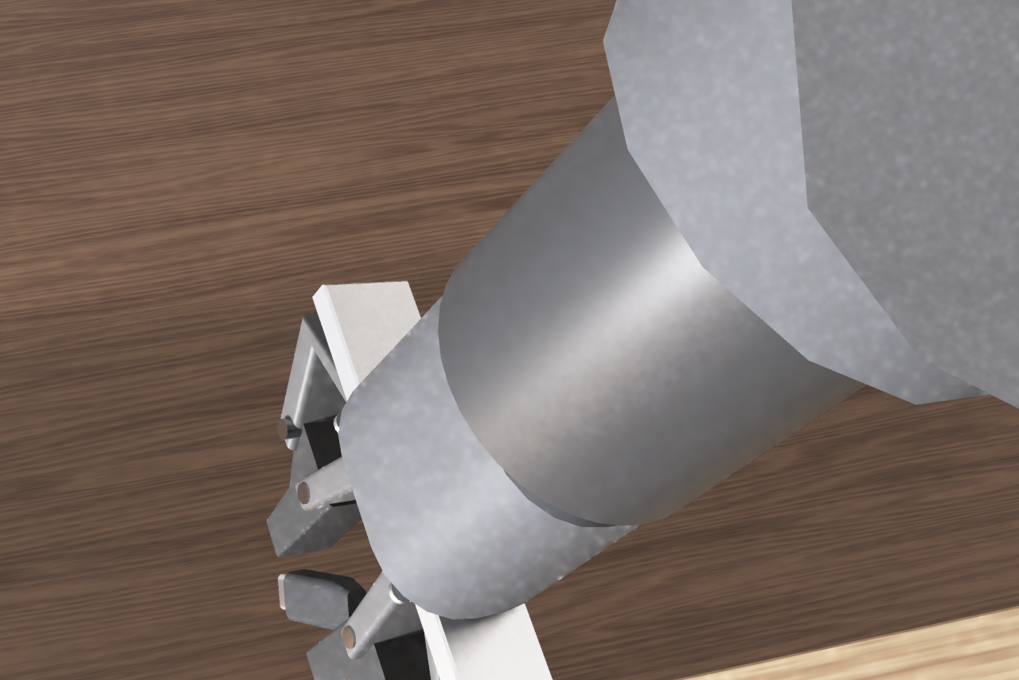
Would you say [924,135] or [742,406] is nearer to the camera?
[924,135]

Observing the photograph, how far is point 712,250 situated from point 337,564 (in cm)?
140.6

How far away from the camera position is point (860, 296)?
158 mm

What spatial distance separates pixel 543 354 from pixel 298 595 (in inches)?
5.32

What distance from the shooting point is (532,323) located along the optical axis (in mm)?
203

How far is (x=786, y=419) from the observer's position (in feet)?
0.649

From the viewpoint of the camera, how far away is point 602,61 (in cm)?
215.8

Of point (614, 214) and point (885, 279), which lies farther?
point (614, 214)

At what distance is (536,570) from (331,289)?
76mm

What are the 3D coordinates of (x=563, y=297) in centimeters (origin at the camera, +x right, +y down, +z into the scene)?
(0.7, -0.6, 19.7)

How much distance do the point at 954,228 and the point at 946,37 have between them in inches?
0.79

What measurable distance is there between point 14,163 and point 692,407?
6.392ft

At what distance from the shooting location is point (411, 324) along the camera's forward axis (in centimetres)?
29.0

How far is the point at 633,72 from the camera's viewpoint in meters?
0.170

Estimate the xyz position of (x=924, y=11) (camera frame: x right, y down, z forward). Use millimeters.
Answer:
(32, -26, 110)

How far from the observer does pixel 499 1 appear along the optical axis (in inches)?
89.28

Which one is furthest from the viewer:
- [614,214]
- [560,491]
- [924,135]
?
[560,491]

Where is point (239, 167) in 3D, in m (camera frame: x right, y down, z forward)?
(-0.379, -0.241, 1.983)

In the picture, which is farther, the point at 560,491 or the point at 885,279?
the point at 560,491

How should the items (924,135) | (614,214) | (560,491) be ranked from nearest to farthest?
(924,135), (614,214), (560,491)

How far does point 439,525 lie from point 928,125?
14.0 cm

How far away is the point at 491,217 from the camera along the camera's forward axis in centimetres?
191.4

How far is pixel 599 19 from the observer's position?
223.4 centimetres
